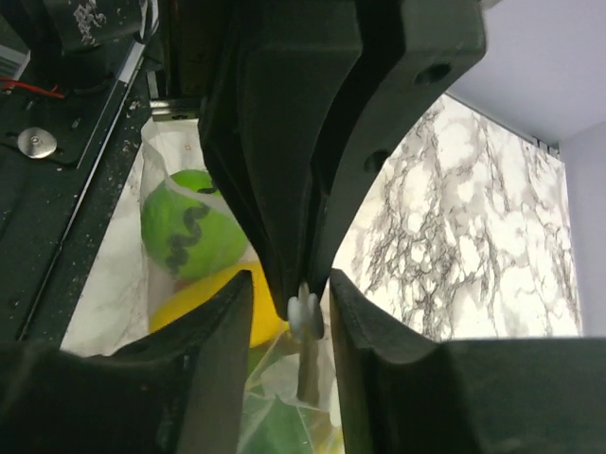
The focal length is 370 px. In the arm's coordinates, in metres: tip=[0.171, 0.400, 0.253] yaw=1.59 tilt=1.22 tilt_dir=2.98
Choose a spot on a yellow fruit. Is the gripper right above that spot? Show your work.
Yellow fruit: pixel (192, 293)
Spot straight below the gripper: (290, 278)
Offset right in the image ≈ -0.019 m
Offset up in the image ≈ 0.008 m, after correcting for the viewing angle (in raw pixels, the point is below the landing spot)
Image right, in the arm's axes = (cos(yaw), sin(yaw)) = (cos(1.59), sin(1.59)) = (-0.019, 1.000)
Image up, in the arm's axes = (-sin(yaw), cos(yaw)) = (-1.000, -0.019)
Move = offset right · image right + offset up · image up = -0.019 · (-0.019, 1.000) + 0.008 · (-1.000, -0.019) = (-0.008, -0.019) m
Target = tip + move = (0.171, 0.400) + (-0.008, -0.019) = (0.163, 0.381) m
Distance to move = √((-0.008)² + (-0.019)²) = 0.021 m
Lined up (within 0.02 m)? 0.021 ≥ 0.02, so no
